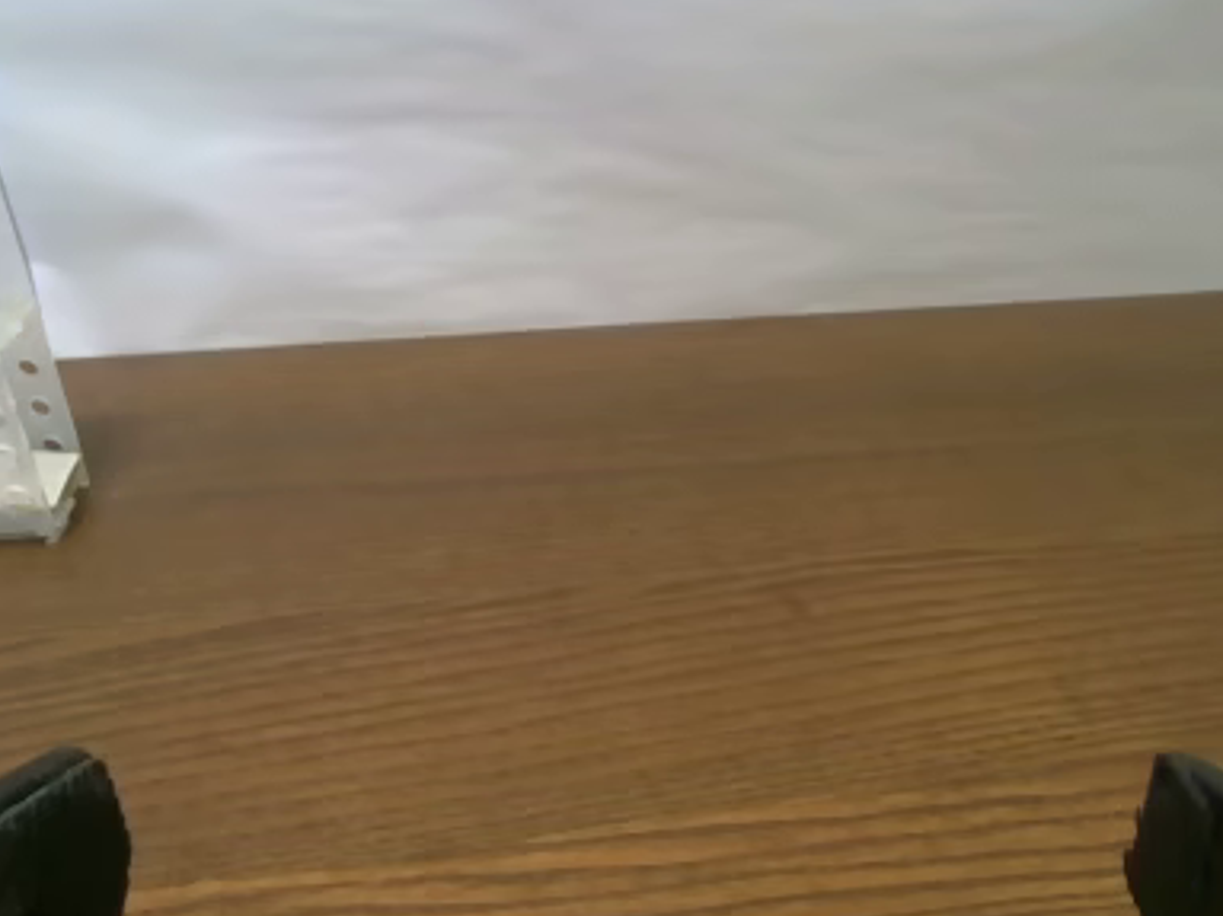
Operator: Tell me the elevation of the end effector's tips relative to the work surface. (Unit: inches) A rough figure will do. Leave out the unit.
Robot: 7
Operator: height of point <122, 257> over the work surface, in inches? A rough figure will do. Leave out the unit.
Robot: 2
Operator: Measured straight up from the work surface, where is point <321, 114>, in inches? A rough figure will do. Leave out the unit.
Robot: 5
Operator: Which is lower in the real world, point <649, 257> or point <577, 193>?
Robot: point <649, 257>
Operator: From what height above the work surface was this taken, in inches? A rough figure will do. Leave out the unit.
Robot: 10
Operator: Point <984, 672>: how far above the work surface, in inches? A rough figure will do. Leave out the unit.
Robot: 0
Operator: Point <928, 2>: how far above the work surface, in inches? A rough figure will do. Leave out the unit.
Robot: 7
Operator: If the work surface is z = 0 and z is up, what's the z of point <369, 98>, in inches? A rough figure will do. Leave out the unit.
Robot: 5
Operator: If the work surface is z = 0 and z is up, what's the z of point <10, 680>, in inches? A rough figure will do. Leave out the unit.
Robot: 0
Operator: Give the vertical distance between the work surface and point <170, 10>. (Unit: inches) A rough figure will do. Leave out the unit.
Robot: 7
